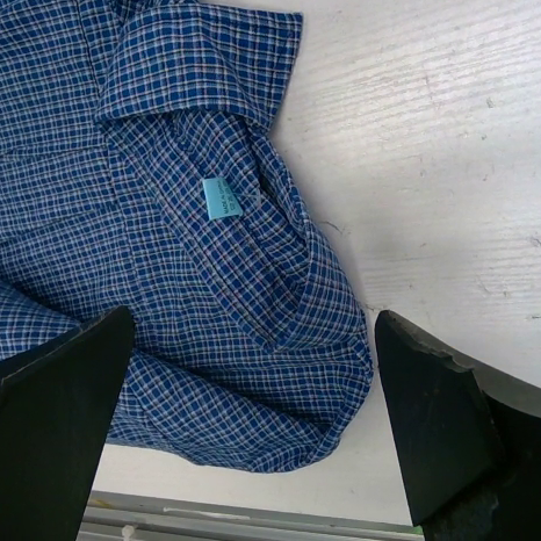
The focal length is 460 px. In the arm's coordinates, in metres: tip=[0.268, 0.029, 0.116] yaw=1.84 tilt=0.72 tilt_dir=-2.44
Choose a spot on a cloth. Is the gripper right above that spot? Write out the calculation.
Cloth: at (71, 112)
Going straight down, the gripper lands at: (307, 273)
Error right in the image ≈ -0.154 m
Error up in the image ≈ 0.077 m
Image right, in the arm's axes = (cos(yaw), sin(yaw)) = (cos(1.84), sin(1.84)) = (-0.266, 0.964)
Image up, in the arm's axes = (-sin(yaw), cos(yaw)) = (-0.964, -0.266)
Move = error right * image right + error up * image up = -0.154 * (-0.266, 0.964) + 0.077 * (-0.964, -0.266) = (-0.033, -0.169) m
New position = tip + move = (0.268, 0.029) + (-0.033, -0.169) = (0.235, -0.140) m
Distance to move = sqrt((-0.033)^2 + (-0.169)^2) = 0.172 m
Lined up (within 0.02 m)? 0.172 >= 0.02, so no
